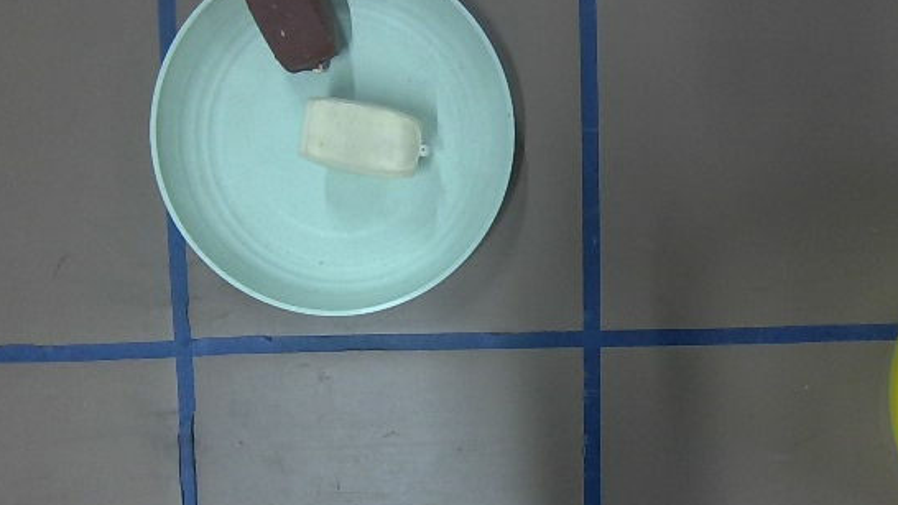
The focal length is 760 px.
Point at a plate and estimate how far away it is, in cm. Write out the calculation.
Location: (314, 239)
Endpoints: (162, 192), (505, 76)
Size in the image = sqrt((505 - 162)^2 + (192 - 76)^2) = 362 px
Actual size: about 20.1 cm
Distance = focal length * actual size / size in the image = 760 * 20.1 / 362 = 42.2 cm
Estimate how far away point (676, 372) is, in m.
0.45
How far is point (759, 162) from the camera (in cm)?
44.3
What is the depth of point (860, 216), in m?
0.45
